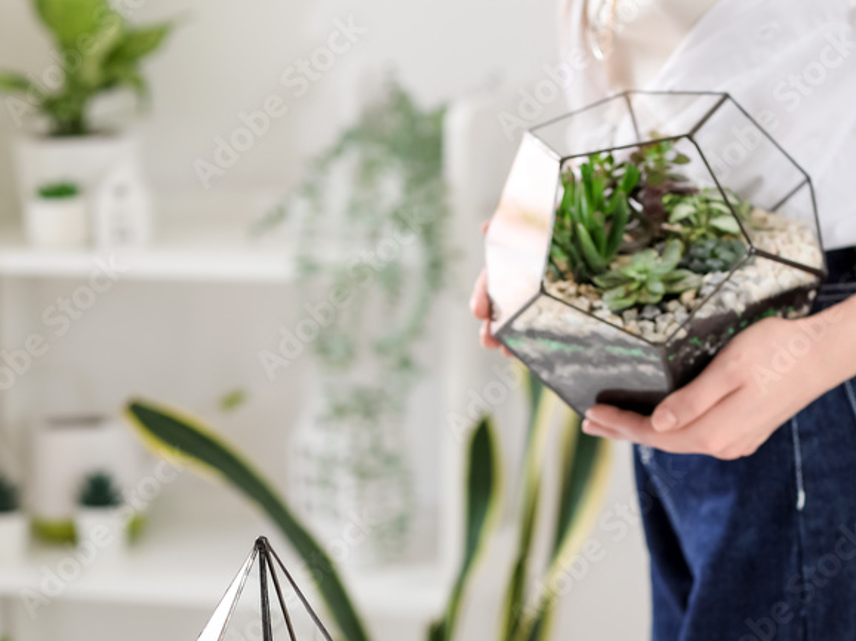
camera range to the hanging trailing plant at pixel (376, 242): 2.03 m.
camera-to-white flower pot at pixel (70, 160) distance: 2.07 m.
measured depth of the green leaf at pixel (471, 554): 1.98 m.
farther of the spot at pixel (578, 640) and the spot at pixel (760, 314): The spot at pixel (578, 640).
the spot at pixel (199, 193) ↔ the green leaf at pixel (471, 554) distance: 0.48 m.
